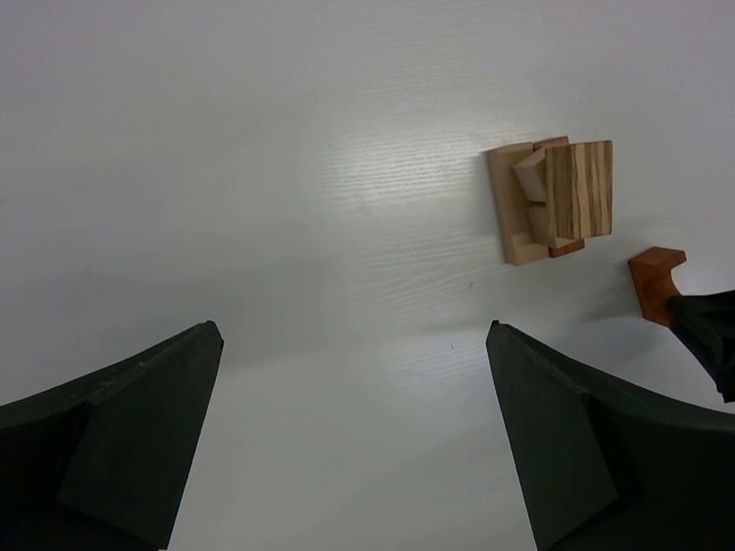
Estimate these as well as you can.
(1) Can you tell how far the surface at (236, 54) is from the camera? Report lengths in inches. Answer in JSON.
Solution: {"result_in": 11.5}
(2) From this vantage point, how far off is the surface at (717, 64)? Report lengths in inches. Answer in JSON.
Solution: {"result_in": 14.3}
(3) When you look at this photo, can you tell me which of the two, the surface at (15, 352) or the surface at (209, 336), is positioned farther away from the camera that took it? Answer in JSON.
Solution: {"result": "surface at (15, 352)"}
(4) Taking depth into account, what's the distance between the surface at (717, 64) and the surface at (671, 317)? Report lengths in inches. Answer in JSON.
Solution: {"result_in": 8.2}
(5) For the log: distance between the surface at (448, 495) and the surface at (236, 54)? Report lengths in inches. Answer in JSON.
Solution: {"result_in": 15.1}
